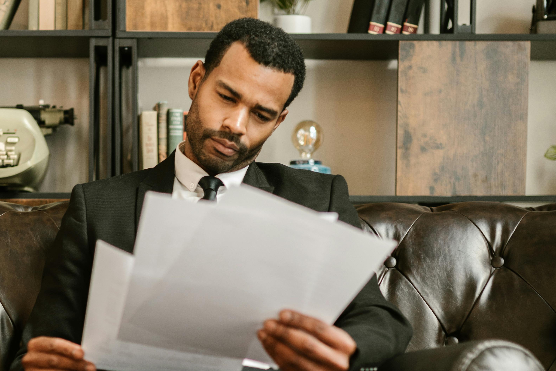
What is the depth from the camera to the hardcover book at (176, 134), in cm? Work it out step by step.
Edges: (170, 108), (170, 154)
Actual span across the line of sight ≈ 13.0 cm
Apparent span = 154 − 108 = 46 px
Focal length ≈ 810 px
Distance = focal length × actual span ÷ apparent span = 810 × 13.0 ÷ 46 = 228.9 cm
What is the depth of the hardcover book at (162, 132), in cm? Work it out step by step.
Edges: (160, 101), (165, 158)
Actual span across the line of sight ≈ 16.3 cm
Apparent span = √((165 − 160)² + (158 − 101)²) = 57 px
Distance = focal length × actual span ÷ apparent span = 810 × 16.3 ÷ 57 = 231.6 cm
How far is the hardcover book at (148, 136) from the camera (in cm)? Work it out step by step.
Edges: (147, 110), (148, 168)
Actual span across the line of sight ≈ 16.5 cm
Apparent span = √((148 − 147)² + (168 − 110)²) = 58 px
Distance = focal length × actual span ÷ apparent span = 810 × 16.5 ÷ 58 = 230.4 cm
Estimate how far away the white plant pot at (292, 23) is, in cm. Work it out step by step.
Edges: (272, 23), (311, 24)
Actual span across the line of sight ≈ 11.4 cm
Apparent span = √((311 − 272)² + (24 − 23)²) = 39 px
Distance = focal length × actual span ÷ apparent span = 810 × 11.4 ÷ 39 = 236.8 cm
